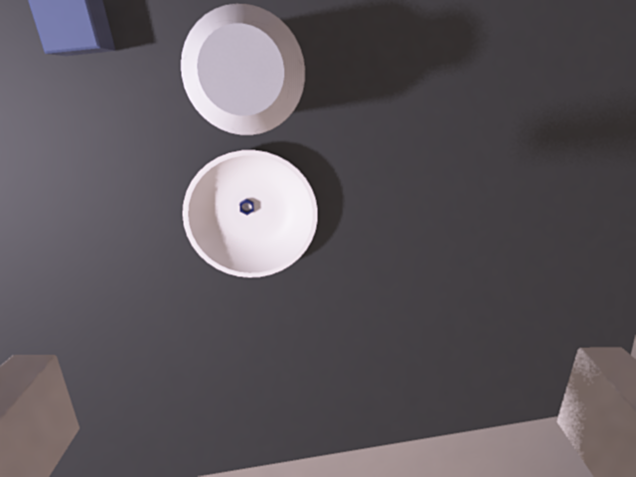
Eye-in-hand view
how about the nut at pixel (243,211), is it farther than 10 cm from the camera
yes
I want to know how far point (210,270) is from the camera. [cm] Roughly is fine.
30 cm
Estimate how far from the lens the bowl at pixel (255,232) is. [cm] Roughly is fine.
29 cm
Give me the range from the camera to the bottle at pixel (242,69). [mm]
146 mm
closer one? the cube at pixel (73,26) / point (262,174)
the cube at pixel (73,26)
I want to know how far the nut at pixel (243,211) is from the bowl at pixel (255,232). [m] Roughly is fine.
0.02 m
